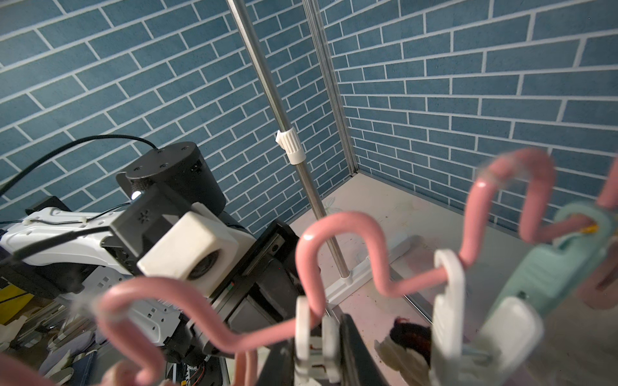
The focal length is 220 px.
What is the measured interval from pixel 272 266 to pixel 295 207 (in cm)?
75.6

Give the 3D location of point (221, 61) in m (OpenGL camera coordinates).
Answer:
(-0.258, 0.368, -0.616)

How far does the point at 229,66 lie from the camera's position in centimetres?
63.1

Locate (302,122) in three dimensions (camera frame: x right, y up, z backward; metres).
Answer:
(-0.036, 0.268, -0.805)

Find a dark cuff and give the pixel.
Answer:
[408,337]

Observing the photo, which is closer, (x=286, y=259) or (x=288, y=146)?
(x=286, y=259)

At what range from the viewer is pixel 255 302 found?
154 mm

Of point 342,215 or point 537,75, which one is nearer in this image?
point 342,215

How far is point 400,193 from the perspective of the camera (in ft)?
2.460

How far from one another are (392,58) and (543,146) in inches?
14.48

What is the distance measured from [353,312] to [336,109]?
0.665 meters

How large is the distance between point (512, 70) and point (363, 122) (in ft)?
1.458

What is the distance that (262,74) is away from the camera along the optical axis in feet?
0.955

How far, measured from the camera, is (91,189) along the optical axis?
1.859 feet

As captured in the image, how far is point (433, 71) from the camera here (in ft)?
1.612

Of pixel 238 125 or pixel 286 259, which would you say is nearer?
pixel 286 259

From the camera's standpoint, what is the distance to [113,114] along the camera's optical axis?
538 millimetres

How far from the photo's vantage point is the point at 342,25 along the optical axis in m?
0.633
